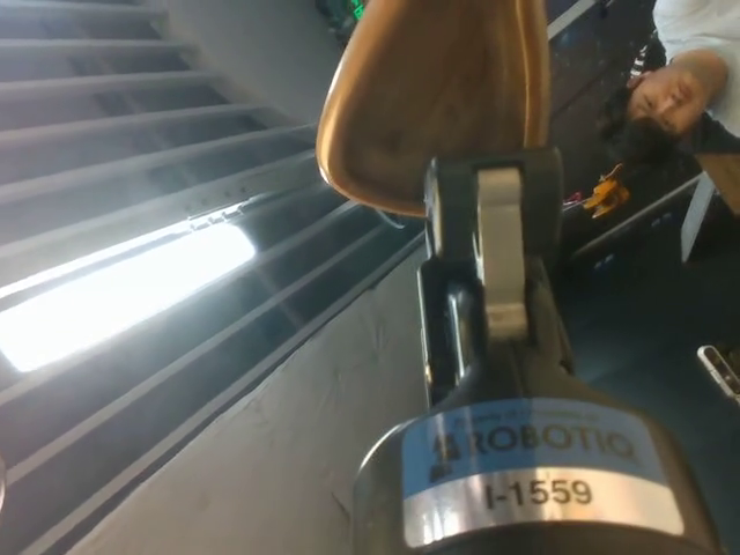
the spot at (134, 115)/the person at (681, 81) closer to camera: person at (681, 81)
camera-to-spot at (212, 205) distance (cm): 265
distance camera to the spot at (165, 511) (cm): 189
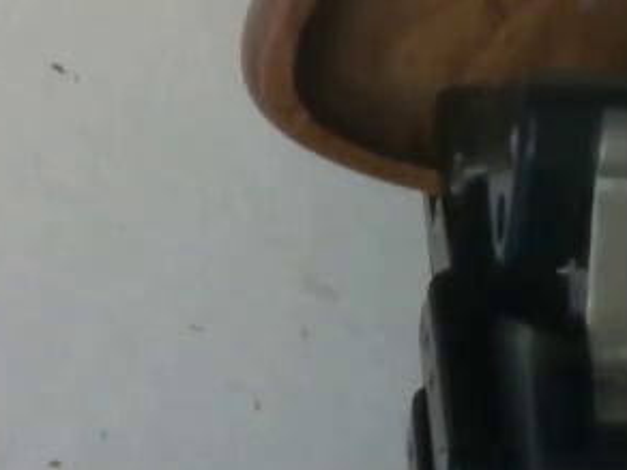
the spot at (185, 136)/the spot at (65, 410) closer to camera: spot at (185, 136)
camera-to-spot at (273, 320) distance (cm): 36
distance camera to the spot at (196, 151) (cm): 33
